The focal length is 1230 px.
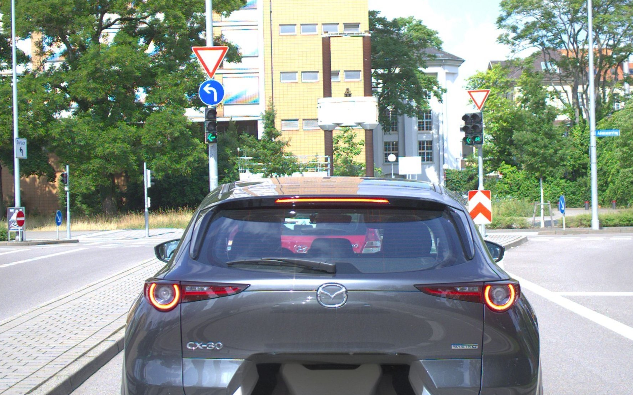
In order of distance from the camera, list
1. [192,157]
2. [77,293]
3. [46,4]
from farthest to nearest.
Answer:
[192,157]
[46,4]
[77,293]

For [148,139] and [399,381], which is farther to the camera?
[148,139]

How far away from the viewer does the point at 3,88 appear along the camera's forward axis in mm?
63544

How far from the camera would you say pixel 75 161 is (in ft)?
215

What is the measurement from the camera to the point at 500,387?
4771mm

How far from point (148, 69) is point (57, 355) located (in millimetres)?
57515

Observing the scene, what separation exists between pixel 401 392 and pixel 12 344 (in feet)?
21.4

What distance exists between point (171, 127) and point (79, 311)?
2118 inches

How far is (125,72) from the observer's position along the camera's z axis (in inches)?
2579

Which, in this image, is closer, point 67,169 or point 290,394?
point 290,394

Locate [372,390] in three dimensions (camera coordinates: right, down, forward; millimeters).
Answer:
(219, 750, 4788)

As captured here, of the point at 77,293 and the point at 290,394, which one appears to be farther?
the point at 77,293

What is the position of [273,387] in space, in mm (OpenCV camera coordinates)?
(-160, 695, 4515)

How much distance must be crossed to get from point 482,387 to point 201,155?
2501 inches

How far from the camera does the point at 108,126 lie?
217ft

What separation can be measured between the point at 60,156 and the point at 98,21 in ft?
24.4

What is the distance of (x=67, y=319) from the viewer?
41.9 feet

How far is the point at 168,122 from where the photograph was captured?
6687 centimetres

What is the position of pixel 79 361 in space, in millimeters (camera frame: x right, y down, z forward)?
(-1857, 1281, 9632)

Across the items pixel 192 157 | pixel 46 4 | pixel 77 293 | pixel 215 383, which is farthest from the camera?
pixel 192 157

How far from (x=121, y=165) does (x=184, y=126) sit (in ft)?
13.2

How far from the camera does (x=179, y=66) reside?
6904 cm

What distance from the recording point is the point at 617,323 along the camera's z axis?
13518 millimetres
